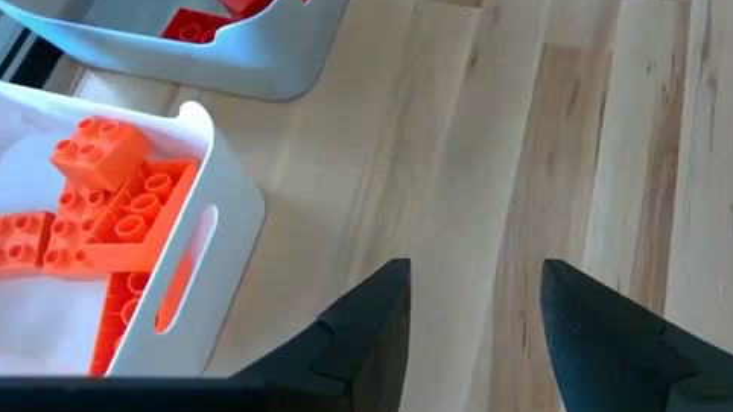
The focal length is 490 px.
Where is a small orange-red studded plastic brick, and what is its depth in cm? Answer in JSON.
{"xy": [98, 157], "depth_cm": 24.3}
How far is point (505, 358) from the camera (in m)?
0.246
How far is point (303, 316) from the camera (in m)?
0.260
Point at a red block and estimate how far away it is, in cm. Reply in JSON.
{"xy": [193, 26], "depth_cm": 30.4}
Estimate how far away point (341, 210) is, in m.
0.279
